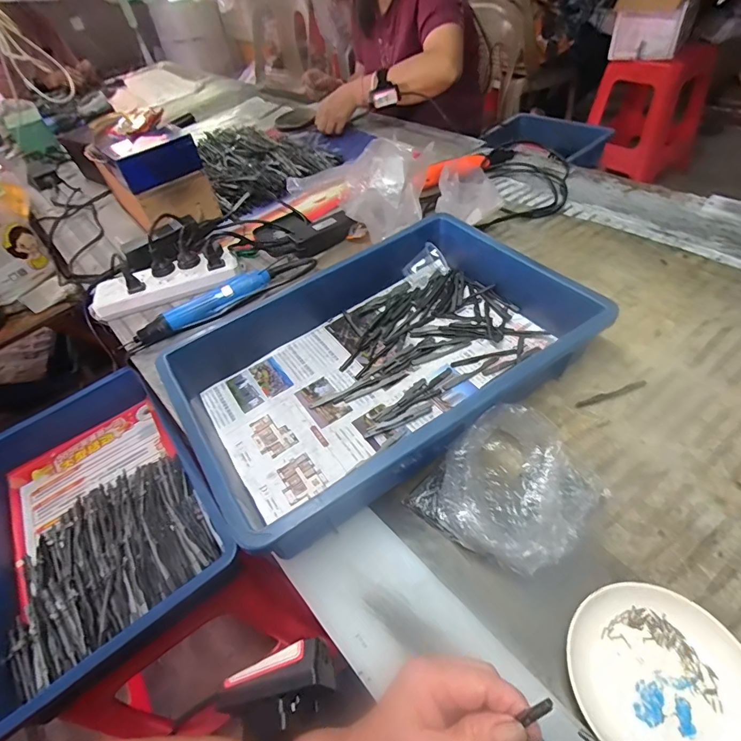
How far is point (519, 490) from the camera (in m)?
0.359
